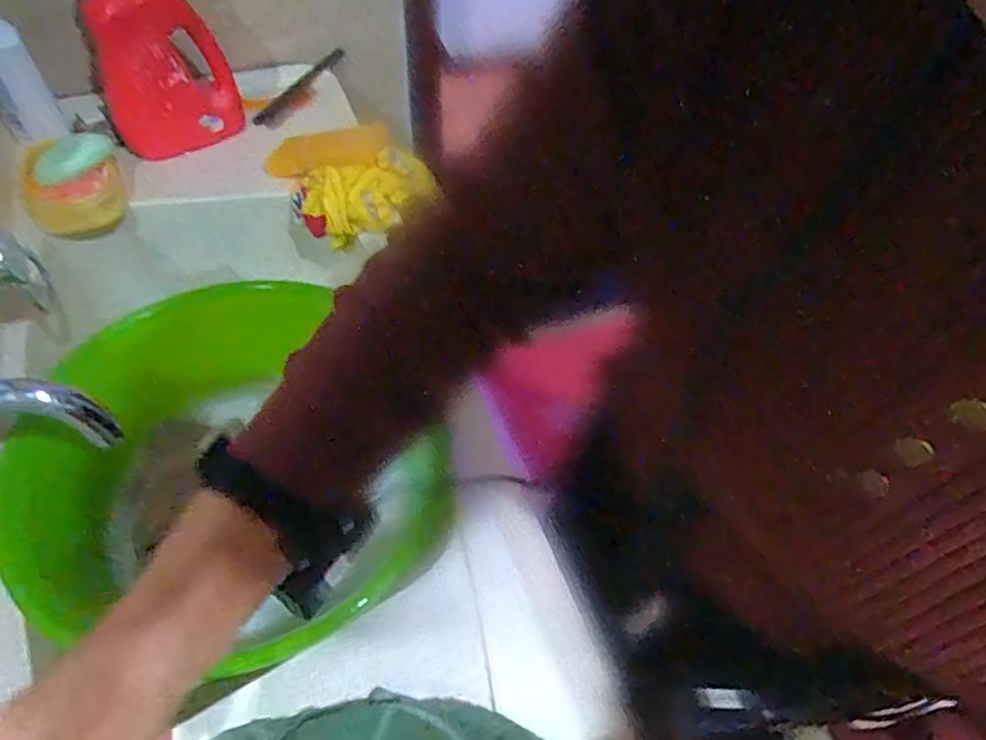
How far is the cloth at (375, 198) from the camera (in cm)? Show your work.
Edge pixels: (302, 220), (429, 169)
Physical span across the view ≈ 15.8 cm
Span in pixels = sqrt((429 - 302)^2 + (220 - 169)^2) = 137 px
Focal length ≈ 630 px
Depth = focal length * physical span / span in pixels = 630 * 15.8 / 137 = 72.7 cm
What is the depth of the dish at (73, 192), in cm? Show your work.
Edge pixels: (20, 185), (126, 185)
Physical span across the view ≈ 11.7 cm
Span in pixels = 126 - 20 = 106 px
Depth = focal length * physical span / span in pixels = 630 * 11.7 / 106 = 69.5 cm
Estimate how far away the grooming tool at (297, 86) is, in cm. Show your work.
Edge pixels: (257, 126), (342, 48)
Physical span across the view ≈ 15.5 cm
Span in pixels = sqrt((342 - 257)^2 + (126 - 48)^2) = 115 px
Depth = focal length * physical span / span in pixels = 630 * 15.5 / 115 = 84.9 cm
